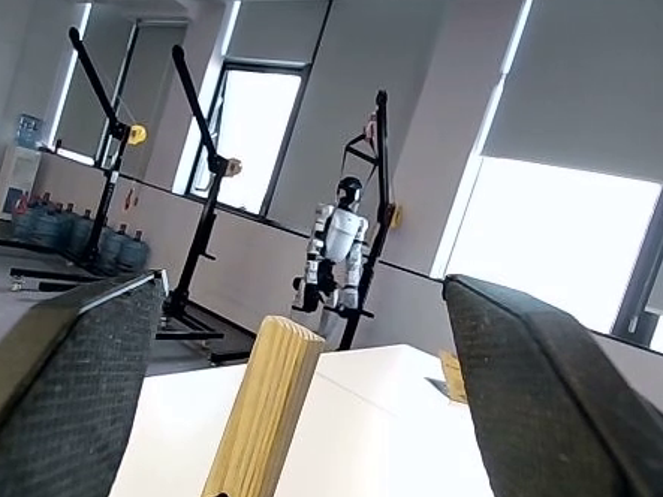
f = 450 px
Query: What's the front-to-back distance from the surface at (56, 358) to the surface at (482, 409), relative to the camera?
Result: 0.9 inches.
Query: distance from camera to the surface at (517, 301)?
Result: 3.0 inches.
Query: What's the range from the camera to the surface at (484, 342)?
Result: 3.2 inches.
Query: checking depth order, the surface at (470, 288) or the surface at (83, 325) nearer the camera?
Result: The surface at (83, 325).
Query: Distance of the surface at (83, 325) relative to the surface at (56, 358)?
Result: 0.3 inches.
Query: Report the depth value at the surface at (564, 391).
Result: 2.3 inches.
